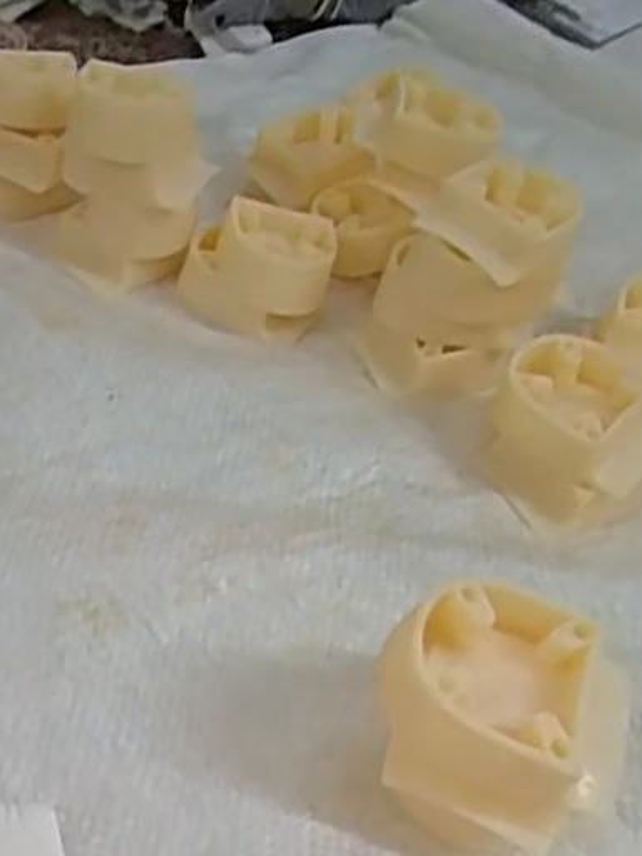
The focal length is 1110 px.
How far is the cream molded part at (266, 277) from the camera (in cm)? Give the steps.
Opposite edges: (188, 250), (327, 286)
True size ≈ 6.0 cm
Size in the image = √((327 − 188)² + (286 − 250)²) = 144 px
Depth = focal length × true size ÷ size in the image = 1110 × 6.0 ÷ 144 = 46.2 cm
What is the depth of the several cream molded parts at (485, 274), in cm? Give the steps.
Opposite edges: (544, 170), (389, 393)
True size ≈ 10.7 cm
Size in the image = √((544 − 389)² + (393 − 170)²) = 272 px
Depth = focal length × true size ÷ size in the image = 1110 × 10.7 ÷ 272 = 43.7 cm
